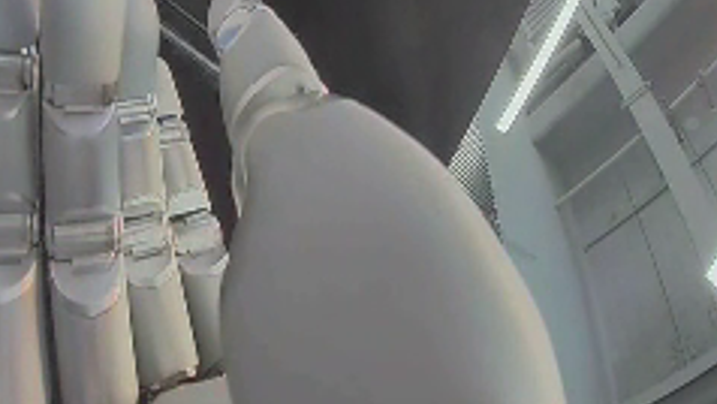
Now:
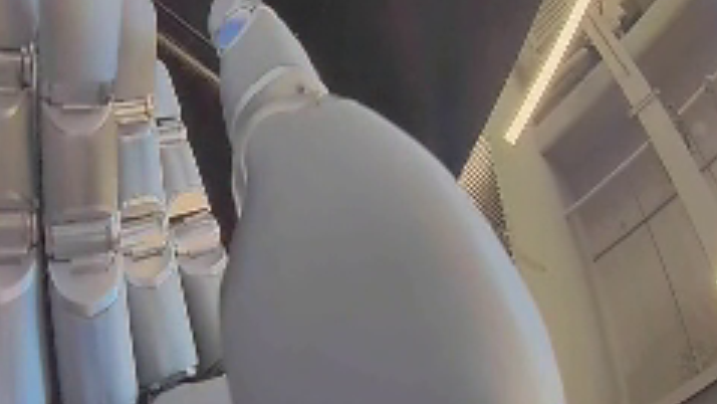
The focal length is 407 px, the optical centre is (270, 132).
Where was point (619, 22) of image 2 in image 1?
[612, 15]
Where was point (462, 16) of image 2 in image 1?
[454, 4]
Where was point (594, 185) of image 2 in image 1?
[586, 176]
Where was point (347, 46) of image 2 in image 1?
[339, 31]
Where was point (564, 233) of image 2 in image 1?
[555, 223]
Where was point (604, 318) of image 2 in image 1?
[593, 308]
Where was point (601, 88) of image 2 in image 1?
[593, 80]
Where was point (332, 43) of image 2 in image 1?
[324, 28]
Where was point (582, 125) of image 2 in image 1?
[575, 116]
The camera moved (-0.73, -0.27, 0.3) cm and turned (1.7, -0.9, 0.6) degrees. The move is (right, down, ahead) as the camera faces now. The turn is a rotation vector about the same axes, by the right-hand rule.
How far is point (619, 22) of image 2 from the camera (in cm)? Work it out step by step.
Match in image 1: (612, 15)
Lens distortion: too large to triangulate
Depth by eye ≈ 253.7 cm
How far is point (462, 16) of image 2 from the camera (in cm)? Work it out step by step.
Match in image 1: (454, 4)
Lens distortion: too large to triangulate
Depth by eye ≈ 121.3 cm
